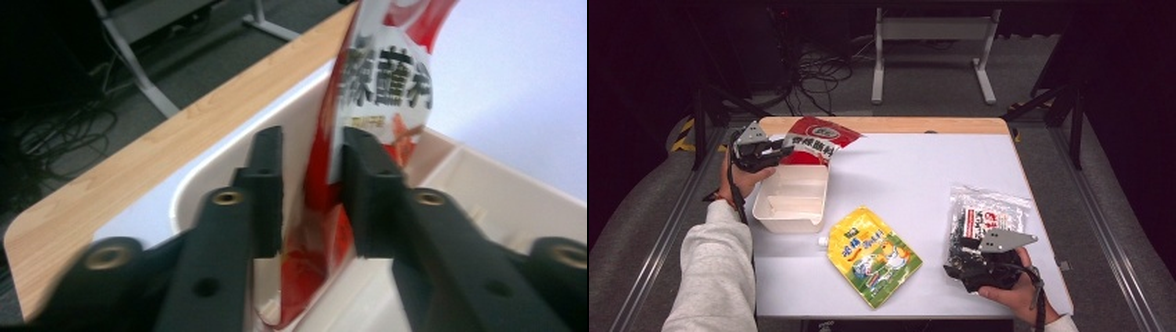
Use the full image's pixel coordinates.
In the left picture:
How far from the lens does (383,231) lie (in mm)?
83

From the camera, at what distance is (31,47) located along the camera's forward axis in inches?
44.01

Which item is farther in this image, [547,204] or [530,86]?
[530,86]

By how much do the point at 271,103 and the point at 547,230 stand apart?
0.258 metres

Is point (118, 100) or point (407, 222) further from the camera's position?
point (118, 100)

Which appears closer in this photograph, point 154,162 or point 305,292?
point 305,292

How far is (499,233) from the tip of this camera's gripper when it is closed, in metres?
0.150

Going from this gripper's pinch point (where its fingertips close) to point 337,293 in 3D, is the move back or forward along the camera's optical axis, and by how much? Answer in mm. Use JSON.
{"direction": "forward", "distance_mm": 62}

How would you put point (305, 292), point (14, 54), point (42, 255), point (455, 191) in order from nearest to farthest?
point (305, 292), point (455, 191), point (42, 255), point (14, 54)

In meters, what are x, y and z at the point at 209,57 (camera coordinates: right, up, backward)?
(-0.449, 0.584, -1.606)

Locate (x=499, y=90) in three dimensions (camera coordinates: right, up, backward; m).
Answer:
(0.181, 0.067, -0.263)

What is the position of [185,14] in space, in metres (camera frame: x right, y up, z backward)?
(-0.543, 0.759, -1.492)

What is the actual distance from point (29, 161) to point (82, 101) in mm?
329

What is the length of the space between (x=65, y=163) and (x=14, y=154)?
0.215 metres

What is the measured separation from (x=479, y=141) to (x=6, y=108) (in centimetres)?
166.4

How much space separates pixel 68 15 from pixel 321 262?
1.583 metres

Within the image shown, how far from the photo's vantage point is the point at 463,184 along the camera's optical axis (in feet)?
0.680

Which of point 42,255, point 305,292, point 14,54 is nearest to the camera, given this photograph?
point 305,292

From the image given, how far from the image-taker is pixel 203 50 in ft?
5.470

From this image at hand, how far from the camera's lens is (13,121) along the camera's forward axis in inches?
52.97

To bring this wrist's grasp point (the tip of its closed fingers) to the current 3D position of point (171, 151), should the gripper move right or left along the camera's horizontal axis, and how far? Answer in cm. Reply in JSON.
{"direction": "left", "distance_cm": 12.9}

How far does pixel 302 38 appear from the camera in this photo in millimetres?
411

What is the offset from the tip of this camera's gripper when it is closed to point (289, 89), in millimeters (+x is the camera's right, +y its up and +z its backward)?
(-9, 83, -234)

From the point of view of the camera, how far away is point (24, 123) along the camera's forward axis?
1.386 meters

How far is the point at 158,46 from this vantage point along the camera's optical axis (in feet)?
5.784

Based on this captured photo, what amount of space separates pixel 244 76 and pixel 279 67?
1.76 inches

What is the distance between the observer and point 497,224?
0.186m
